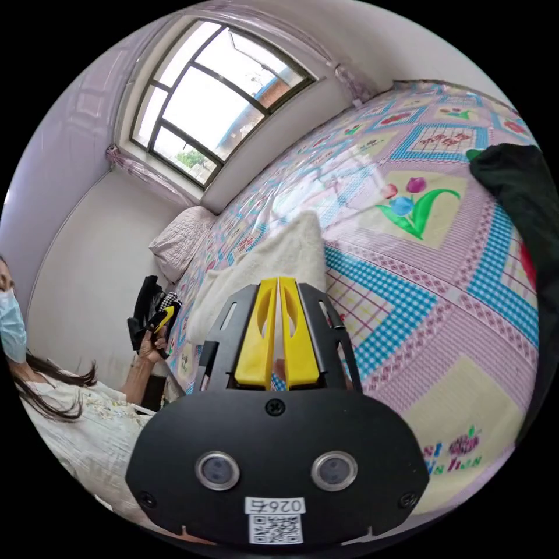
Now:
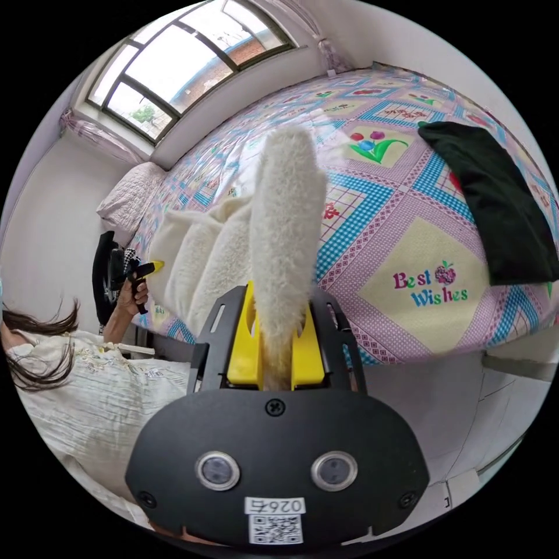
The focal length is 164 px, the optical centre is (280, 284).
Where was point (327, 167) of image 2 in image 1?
[347, 248]
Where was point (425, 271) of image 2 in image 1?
[437, 443]
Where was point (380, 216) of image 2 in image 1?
[405, 352]
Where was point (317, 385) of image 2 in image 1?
on the gripper
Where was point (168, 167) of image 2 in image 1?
[218, 212]
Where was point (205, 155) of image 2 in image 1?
[244, 207]
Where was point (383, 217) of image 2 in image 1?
[409, 354]
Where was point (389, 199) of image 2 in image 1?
[426, 318]
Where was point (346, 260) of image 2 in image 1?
hidden
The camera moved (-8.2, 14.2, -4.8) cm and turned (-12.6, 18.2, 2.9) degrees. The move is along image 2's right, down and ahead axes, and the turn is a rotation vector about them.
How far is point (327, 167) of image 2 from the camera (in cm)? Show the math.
Same point in image 1: (347, 248)
Lens distortion: too large to triangulate
Estimated depth ≈ 31.0 cm
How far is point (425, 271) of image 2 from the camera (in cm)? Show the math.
Same point in image 1: (437, 443)
Lens distortion: too large to triangulate
Estimated depth ≈ 18.0 cm
